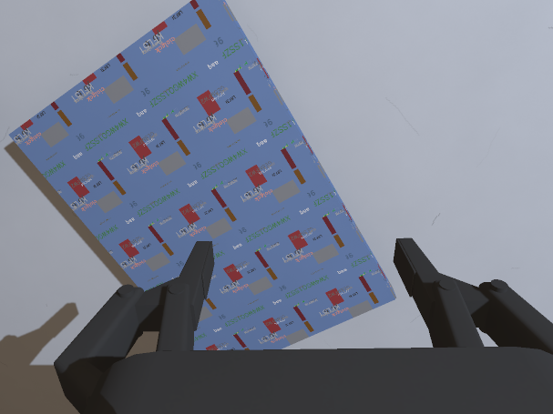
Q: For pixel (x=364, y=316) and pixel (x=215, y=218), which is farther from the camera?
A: pixel (x=364, y=316)
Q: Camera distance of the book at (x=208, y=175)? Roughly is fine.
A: ~25 cm
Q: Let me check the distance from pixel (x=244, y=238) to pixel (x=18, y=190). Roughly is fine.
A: ~16 cm
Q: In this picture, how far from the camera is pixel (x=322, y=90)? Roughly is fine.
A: ~25 cm
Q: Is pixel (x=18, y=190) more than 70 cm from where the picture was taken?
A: no
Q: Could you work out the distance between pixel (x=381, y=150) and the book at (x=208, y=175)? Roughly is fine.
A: ~11 cm
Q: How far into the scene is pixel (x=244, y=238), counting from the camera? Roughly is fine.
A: ~27 cm
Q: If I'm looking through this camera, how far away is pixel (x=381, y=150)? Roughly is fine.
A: ~26 cm
